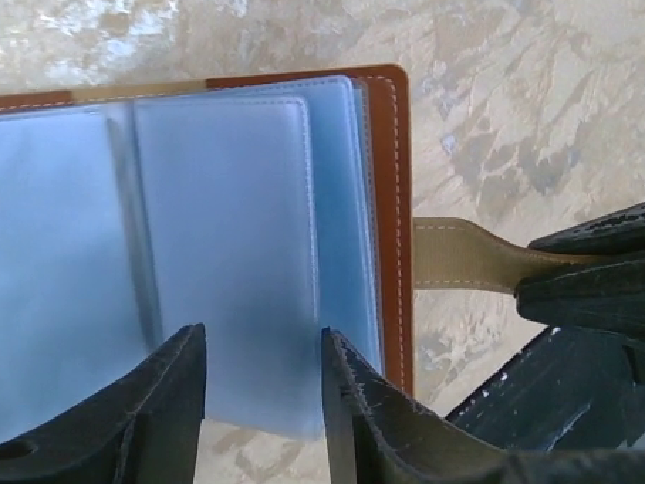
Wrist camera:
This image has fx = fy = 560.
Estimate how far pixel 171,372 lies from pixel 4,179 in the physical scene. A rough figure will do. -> ~79mm
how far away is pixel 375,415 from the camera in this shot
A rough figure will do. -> ~87mm
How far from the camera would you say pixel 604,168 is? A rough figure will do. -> ~298mm
